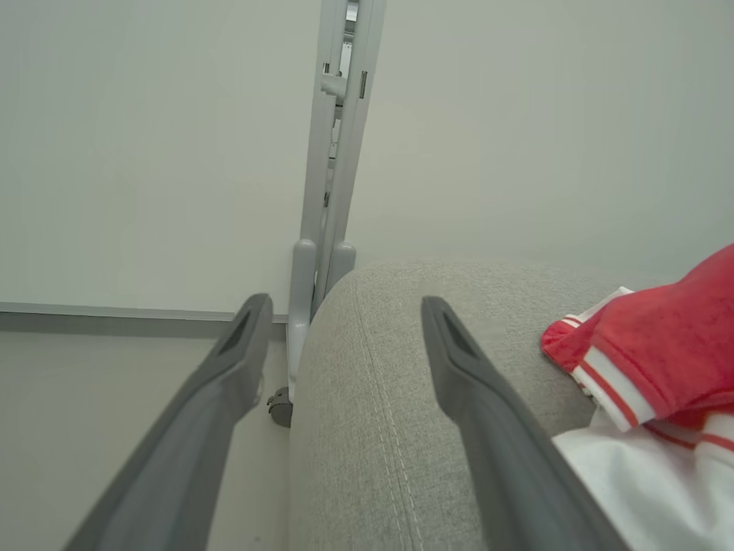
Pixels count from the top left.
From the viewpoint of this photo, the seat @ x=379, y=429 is 220 millimeters away.
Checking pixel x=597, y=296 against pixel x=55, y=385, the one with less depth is pixel x=597, y=296.
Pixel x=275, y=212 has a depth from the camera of 598 millimeters.
